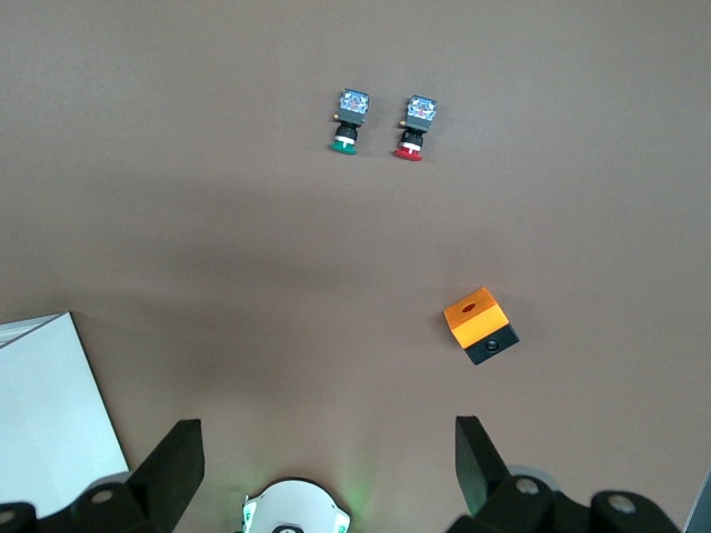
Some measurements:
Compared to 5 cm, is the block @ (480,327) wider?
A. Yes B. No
A.
